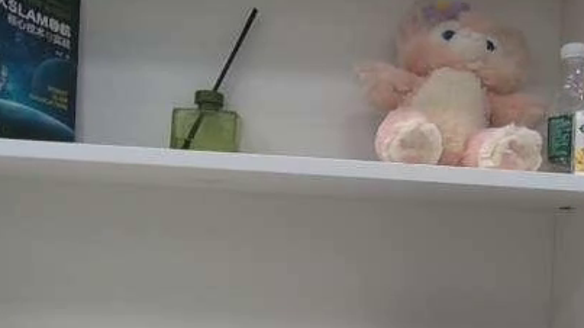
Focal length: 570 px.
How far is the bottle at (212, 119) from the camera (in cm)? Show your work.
Physical size: about 9.2 cm
Edges: (172, 118), (237, 121)
Size in the image = sqrt((237 - 172)^2 + (121 - 118)^2) = 65 px
Depth = focal length * physical size / size in the image = 570 * 9.2 / 65 = 80.7 cm
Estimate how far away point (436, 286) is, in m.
0.833
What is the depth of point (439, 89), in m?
0.735
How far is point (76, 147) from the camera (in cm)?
58.5
